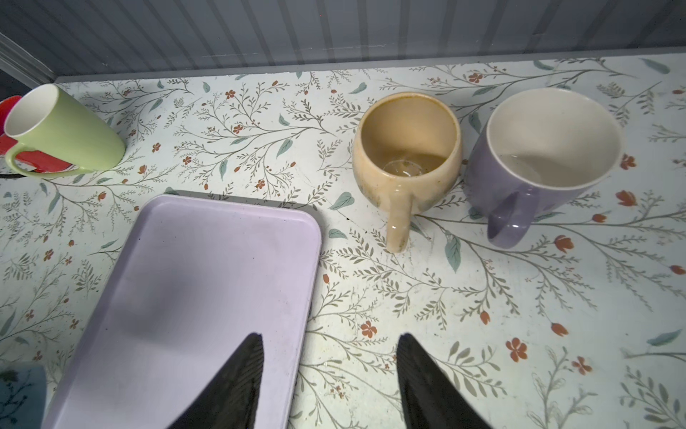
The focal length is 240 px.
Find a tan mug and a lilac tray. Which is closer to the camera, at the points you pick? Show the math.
Tan mug: at (408, 137), depth ≈ 25.7 cm
Lilac tray: at (215, 271), depth ≈ 29.1 cm
Compare the depths: 25.7 < 29.1
Answer: tan mug
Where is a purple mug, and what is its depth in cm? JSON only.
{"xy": [548, 148], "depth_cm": 22.8}
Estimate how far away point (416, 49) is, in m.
0.361
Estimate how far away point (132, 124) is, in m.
0.428
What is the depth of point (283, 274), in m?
0.272
